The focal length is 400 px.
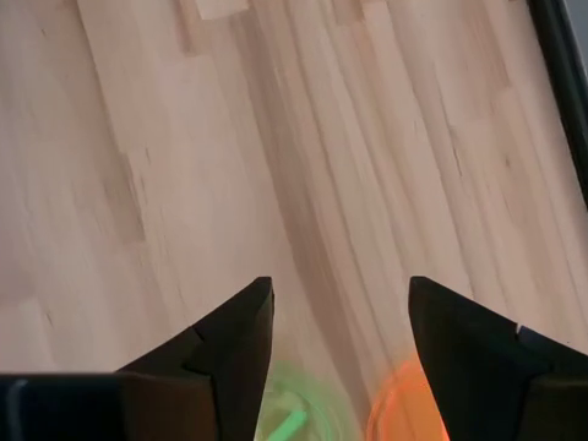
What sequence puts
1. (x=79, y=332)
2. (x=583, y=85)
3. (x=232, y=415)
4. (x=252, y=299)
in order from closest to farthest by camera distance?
(x=232, y=415) → (x=252, y=299) → (x=79, y=332) → (x=583, y=85)

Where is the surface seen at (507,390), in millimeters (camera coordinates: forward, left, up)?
(63, -35, -28)

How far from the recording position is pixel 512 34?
359 millimetres

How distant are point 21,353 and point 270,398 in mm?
198

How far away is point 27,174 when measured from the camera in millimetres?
320

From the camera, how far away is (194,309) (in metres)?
0.326

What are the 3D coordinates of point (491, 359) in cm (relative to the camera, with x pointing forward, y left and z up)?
(6.7, -3.4, -2.4)

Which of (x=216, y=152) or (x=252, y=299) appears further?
(x=216, y=152)

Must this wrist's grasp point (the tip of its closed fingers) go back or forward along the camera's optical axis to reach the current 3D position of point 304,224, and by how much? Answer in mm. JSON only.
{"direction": "forward", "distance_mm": 228}

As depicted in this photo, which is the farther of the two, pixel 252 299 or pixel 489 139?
pixel 489 139

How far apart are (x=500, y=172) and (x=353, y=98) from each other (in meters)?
0.150

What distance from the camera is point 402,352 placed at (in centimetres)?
33.9

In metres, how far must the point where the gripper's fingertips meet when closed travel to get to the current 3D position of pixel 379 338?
0.251

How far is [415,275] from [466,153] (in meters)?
0.119

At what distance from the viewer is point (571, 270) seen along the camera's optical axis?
1.166 ft

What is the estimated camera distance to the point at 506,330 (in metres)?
0.072

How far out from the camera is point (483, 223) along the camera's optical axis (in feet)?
1.147

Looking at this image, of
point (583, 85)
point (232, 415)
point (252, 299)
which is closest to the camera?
point (232, 415)

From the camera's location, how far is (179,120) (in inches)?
13.05

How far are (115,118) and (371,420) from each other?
331mm

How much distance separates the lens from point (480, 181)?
0.351 metres

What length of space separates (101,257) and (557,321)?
0.404 metres

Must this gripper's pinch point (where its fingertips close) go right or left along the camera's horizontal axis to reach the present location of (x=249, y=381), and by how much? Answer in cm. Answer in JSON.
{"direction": "left", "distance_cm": 2.4}

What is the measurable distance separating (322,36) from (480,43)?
147 mm

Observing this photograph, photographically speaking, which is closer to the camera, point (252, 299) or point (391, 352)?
point (252, 299)

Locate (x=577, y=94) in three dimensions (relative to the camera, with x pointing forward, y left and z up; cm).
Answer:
(34.7, -25.8, 11.4)

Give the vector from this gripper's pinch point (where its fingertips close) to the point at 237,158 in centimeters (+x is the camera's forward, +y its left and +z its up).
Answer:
(22.6, 6.2, 7.1)
